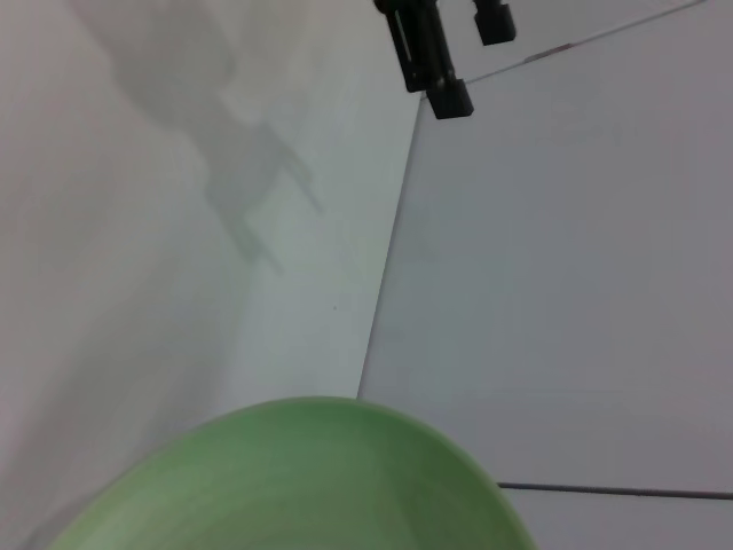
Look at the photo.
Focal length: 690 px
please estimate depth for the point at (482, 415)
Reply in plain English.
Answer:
The camera sees the point at (482, 415) at a depth of 50.0 centimetres.
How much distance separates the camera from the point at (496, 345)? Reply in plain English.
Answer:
The depth of the point at (496, 345) is 52.2 centimetres.
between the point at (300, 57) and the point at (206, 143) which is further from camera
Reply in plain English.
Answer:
Seen from the camera, of the point at (300, 57) and the point at (206, 143) the further one is the point at (300, 57).
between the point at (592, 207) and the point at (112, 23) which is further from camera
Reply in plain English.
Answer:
In terms of distance to the camera, between the point at (592, 207) and the point at (112, 23) the larger belongs to the point at (592, 207).
